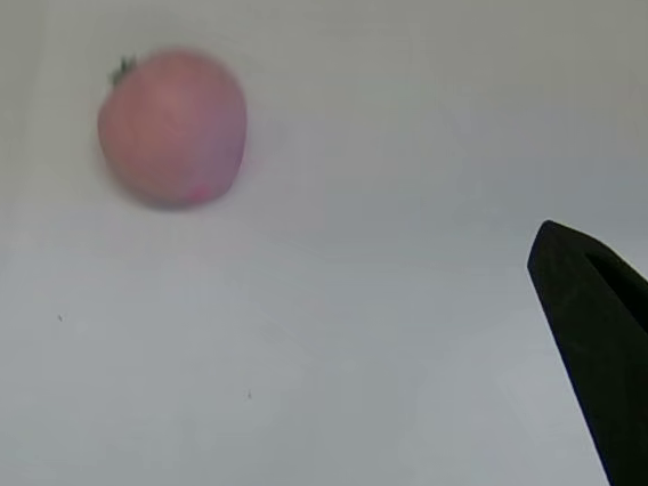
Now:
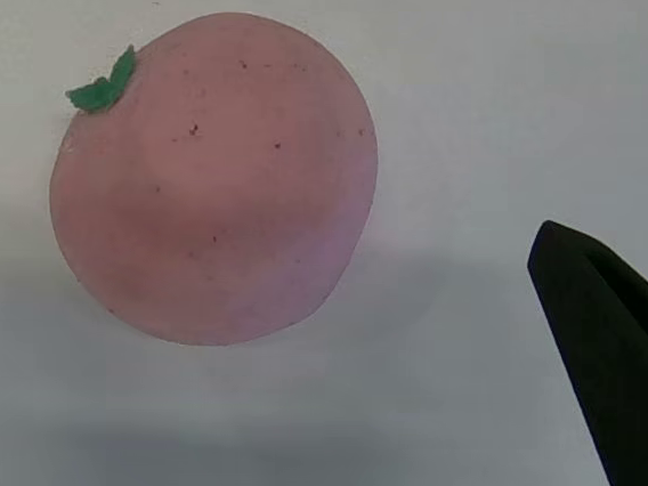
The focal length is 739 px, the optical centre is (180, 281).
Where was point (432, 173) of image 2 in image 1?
[297, 136]
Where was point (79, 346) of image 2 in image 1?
[101, 223]
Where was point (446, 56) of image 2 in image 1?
[298, 80]
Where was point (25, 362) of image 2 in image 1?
[70, 231]
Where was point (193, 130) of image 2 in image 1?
[163, 74]
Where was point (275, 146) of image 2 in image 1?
[202, 82]
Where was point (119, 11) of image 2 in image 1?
[125, 58]
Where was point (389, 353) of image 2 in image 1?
[281, 230]
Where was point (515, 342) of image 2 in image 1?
[354, 226]
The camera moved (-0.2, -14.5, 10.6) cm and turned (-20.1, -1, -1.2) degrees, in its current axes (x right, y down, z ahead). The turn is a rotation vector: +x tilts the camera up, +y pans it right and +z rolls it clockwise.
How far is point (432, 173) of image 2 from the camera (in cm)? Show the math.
In image 1: (297, 136)
Lens distortion: small
Corrected for the turn = (297, 136) rotated by (20.1, 1, 1.2) degrees = (335, -164)
Disparity in y = -164 - 173 = -337 px
Pixels from centre = -164 - 281 = -445 px
Depth = (focal length * move down - pixels from centre * move ahead) / disparity = (739 * (-14.5) - (-445) * 10.6) / (-337) = (-10715.5 - (-4717)) / (-337) = -5998.5 / (-337) = 17.8 cm
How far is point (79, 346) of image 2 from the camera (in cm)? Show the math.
In image 1: (101, 223)
Lens distortion: small
Corrected for the turn = (101, 223) rotated by (20.1, 1, 1.2) degrees = (111, -59)
Disparity in y = -59 - 346 = -405 px
Pixels from centre = -59 - 281 = -340 px
Depth = (focal length * move down - pixels from centre * move ahead) / disparity = (739 * (-14.5) - (-340) * 10.6) / (-405) = (-10715.5 - (-3604)) / (-405) = -7111.5 / (-405) = 17.6 cm
